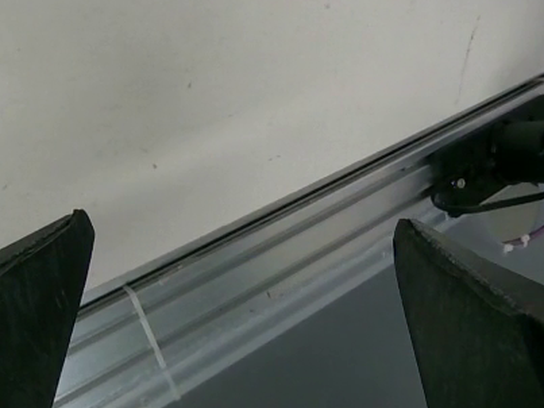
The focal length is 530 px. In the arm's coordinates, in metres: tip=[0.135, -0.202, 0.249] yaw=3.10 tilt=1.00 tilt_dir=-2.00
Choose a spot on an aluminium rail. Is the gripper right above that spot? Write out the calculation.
Aluminium rail: pixel (278, 257)
Spot straight below the gripper: (73, 191)
Error right in the picture ≈ 0.161 m
Error up in the picture ≈ -0.054 m
Picture right, in the arm's axes = (cos(yaw), sin(yaw)) = (cos(3.10), sin(3.10)) = (-0.999, 0.042)
Picture up, in the arm's axes = (-sin(yaw), cos(yaw)) = (-0.042, -0.999)
Move = error right × picture right + error up × picture up = 0.161 × (-0.999, 0.042) + (-0.054) × (-0.042, -0.999) = (-0.159, 0.061) m
Target = tip + move = (0.135, -0.202) + (-0.159, 0.061) = (-0.024, -0.141) m
Distance to move = √((-0.159)² + 0.061²) = 0.170 m
Lined up (within 0.02 m)? 0.170 ≥ 0.02, so no
